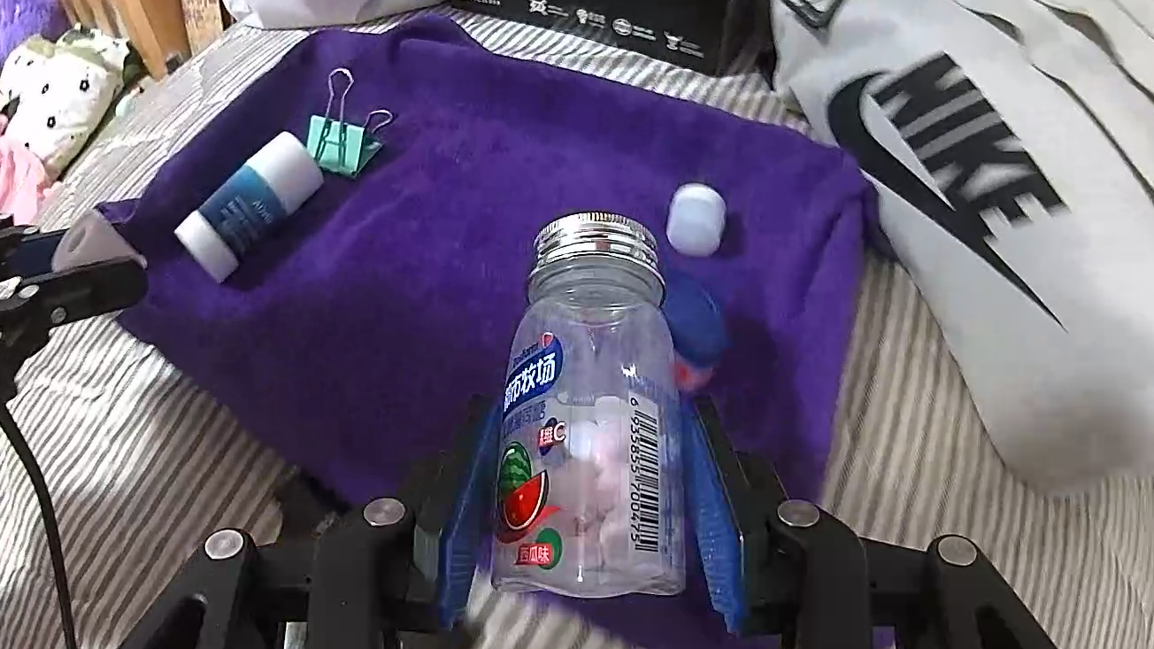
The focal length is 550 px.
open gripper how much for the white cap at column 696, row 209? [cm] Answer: 2.3 cm
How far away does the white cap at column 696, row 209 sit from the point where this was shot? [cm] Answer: 22.1 cm
